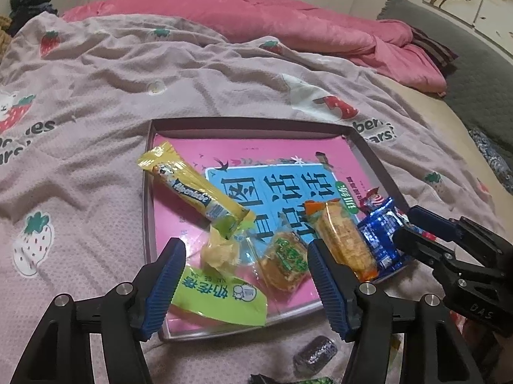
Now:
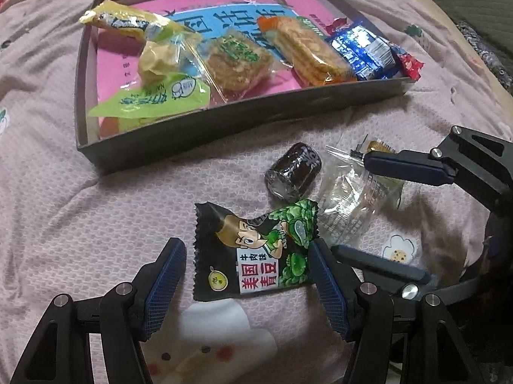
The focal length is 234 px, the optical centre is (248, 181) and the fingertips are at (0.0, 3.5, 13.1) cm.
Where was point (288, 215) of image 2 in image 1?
out of view
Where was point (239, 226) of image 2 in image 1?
out of view
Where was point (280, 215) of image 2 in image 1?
out of view
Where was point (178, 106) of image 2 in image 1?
[240, 311]
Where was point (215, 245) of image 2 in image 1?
out of view
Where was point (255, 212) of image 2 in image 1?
[283, 378]
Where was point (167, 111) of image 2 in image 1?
[230, 315]
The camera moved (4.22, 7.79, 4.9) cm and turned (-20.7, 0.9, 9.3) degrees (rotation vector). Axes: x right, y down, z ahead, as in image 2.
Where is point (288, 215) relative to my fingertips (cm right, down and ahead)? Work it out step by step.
In image 1: out of view, so can't triangulate
Depth ≈ 11.9 cm
Right of the camera = (x - centre x) · depth / focal length = (288 - 248) · 11.9 / 234 = 2.0 cm
Down from the camera = (y - centre y) · depth / focal length = (215 - 181) · 11.9 / 234 = 1.7 cm
Offset = (right, down, depth) - fingertips = (2.0, 1.7, 11.9) - (0.0, 3.5, 13.1) = (2.0, -1.8, -1.2) cm
If I closed now, would that point be between the fingertips? no
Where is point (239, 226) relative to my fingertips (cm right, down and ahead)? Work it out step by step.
In image 1: out of view, so can't triangulate
Depth ≈ 11.3 cm
Right of the camera = (x - centre x) · depth / focal length = (239 - 248) · 11.3 / 234 = -0.4 cm
Down from the camera = (y - centre y) · depth / focal length = (226 - 181) · 11.3 / 234 = 2.2 cm
Offset = (right, down, depth) - fingertips = (-0.4, 2.2, 11.3) - (0.0, 3.5, 13.1) = (-0.4, -1.3, -1.8) cm
If I closed now, would that point be between the fingertips? maybe
